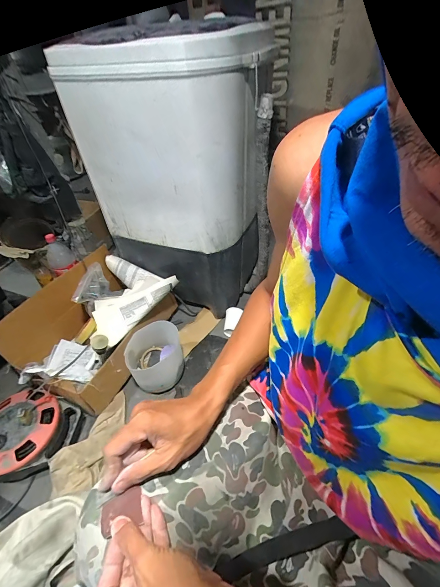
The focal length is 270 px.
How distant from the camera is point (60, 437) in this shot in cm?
70.1

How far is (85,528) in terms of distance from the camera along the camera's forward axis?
0.304 m

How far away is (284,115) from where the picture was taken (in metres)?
1.152

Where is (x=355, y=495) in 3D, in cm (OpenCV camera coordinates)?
(13.1, 19.7, 26.7)

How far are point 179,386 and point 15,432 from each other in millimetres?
417

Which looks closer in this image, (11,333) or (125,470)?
(125,470)

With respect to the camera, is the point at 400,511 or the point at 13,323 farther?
the point at 13,323

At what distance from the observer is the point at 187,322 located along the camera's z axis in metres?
1.050

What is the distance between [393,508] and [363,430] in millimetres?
85

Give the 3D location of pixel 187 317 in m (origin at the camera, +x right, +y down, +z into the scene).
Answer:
(-0.126, 0.095, 1.071)

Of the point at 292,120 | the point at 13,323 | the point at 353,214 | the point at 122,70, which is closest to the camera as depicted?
the point at 353,214

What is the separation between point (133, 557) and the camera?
0.245 metres

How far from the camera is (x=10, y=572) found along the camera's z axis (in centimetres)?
45.1

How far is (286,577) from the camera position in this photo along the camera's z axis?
1.044ft

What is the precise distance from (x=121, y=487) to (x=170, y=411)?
9.5 cm

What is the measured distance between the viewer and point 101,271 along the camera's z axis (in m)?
0.968

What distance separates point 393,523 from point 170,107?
2.264 ft

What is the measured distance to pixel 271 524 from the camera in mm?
381

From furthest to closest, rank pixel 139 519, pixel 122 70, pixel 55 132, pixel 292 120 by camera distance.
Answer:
pixel 292 120 → pixel 55 132 → pixel 122 70 → pixel 139 519

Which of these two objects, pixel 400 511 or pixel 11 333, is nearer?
pixel 400 511

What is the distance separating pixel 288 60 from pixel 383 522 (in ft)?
4.459

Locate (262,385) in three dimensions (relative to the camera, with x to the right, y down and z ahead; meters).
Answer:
(0.068, 0.147, 0.437)

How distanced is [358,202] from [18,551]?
29.03 inches
